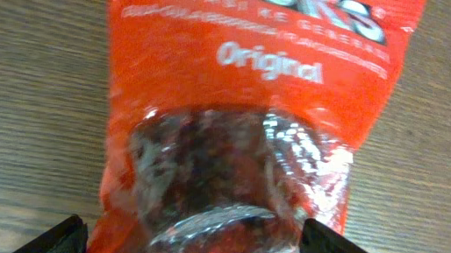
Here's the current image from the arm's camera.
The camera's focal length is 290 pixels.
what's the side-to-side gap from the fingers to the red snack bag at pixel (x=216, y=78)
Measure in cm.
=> I'd say 0.8 cm right.
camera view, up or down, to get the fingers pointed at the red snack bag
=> Up, in the image.
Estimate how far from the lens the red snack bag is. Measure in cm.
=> Around 9.1 cm.
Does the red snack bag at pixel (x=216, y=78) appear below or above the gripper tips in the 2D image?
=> The red snack bag at pixel (x=216, y=78) appears above the gripper tips in the 2D image.
